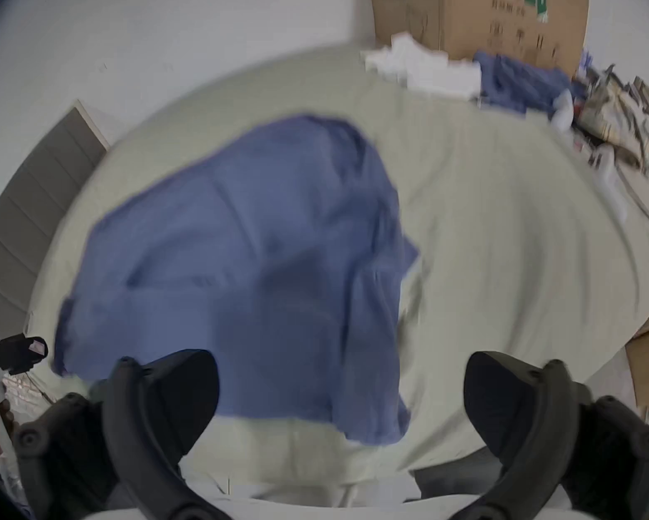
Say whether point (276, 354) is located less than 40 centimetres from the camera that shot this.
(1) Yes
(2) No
(1)

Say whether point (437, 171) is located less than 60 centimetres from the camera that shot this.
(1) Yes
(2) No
(1)

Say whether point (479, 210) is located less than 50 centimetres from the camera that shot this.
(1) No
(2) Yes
(2)

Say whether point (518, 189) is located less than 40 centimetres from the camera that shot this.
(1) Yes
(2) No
(1)

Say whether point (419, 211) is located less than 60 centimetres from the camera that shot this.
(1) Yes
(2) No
(1)

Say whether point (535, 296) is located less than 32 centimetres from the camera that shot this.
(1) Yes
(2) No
(1)

